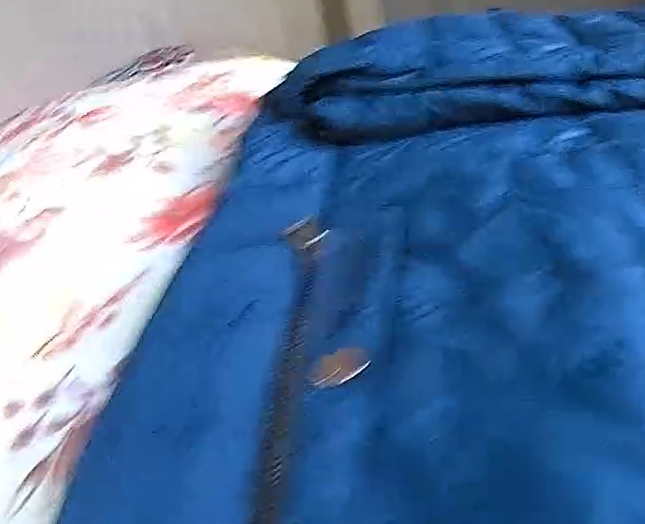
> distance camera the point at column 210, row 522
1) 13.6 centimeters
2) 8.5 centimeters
1)
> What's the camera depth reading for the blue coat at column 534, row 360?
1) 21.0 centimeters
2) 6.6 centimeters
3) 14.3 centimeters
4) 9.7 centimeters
3)
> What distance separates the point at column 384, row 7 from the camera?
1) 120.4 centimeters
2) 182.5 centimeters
1)
